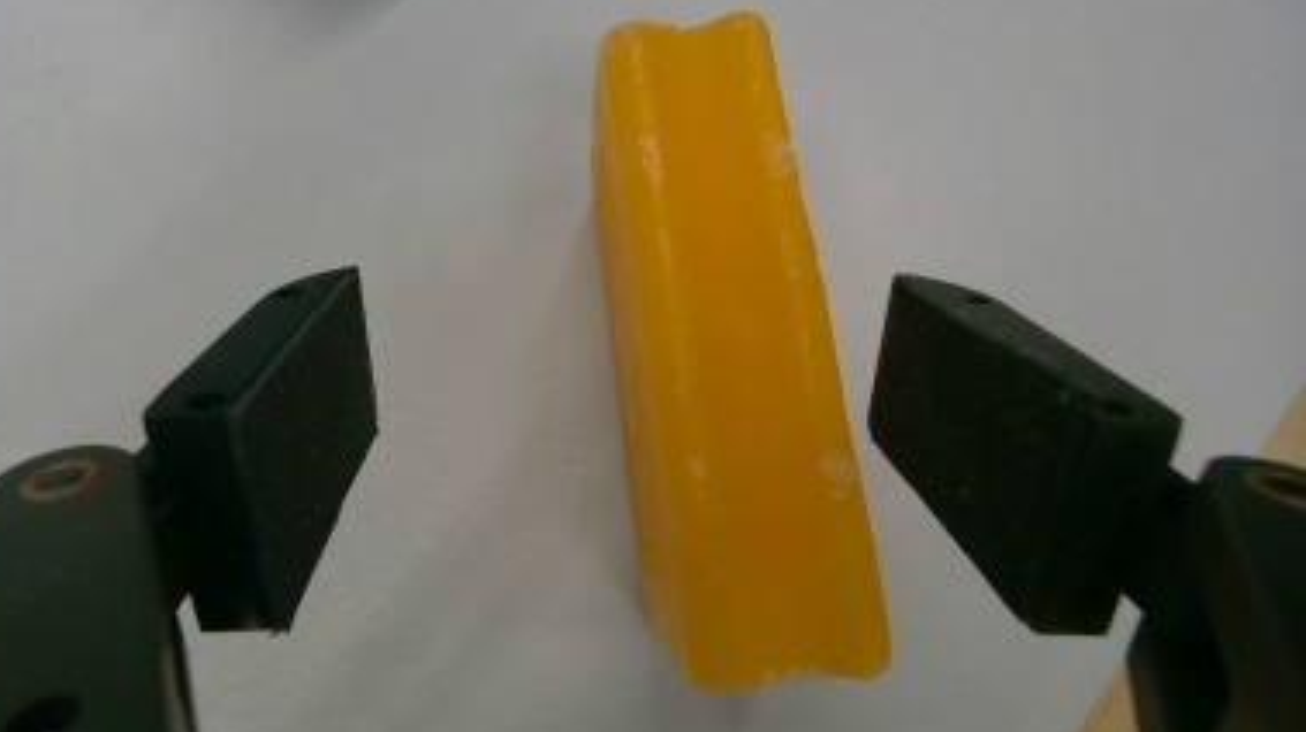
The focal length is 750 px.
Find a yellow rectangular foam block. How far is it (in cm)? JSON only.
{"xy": [765, 592], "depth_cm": 10.9}
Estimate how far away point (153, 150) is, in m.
0.193
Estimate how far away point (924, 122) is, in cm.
20.2
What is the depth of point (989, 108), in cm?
20.4
